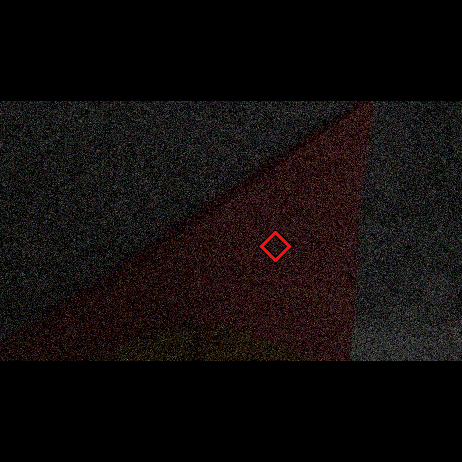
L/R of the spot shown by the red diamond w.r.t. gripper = right
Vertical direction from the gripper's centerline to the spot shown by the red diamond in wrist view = up
